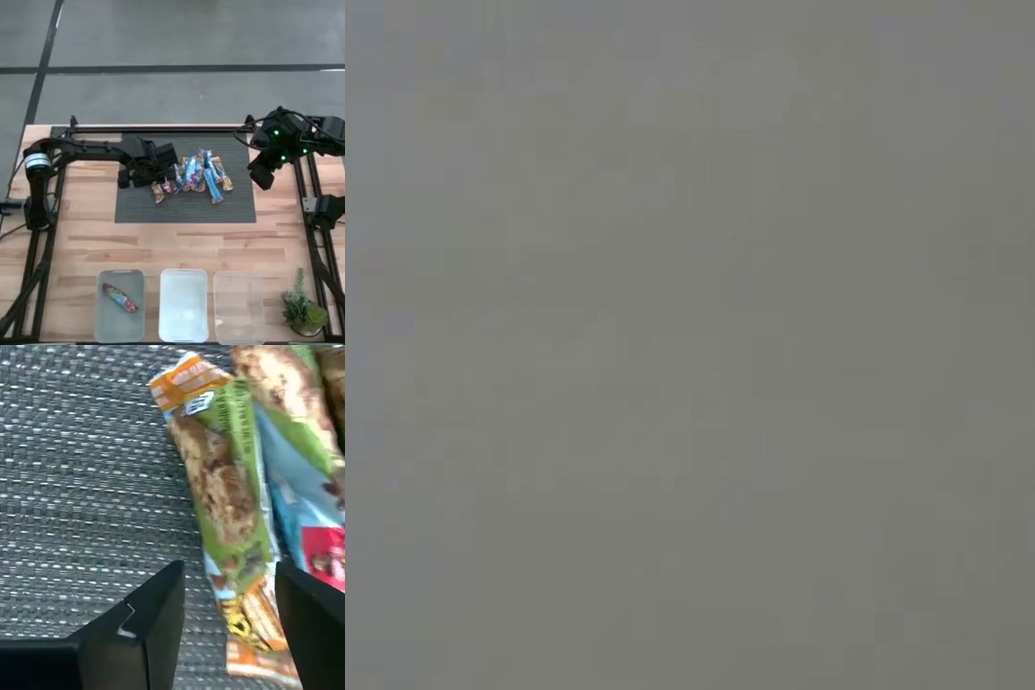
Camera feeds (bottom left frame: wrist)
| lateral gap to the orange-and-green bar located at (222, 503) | left: 0.3 cm |
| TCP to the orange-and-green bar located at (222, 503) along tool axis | 0.7 cm |
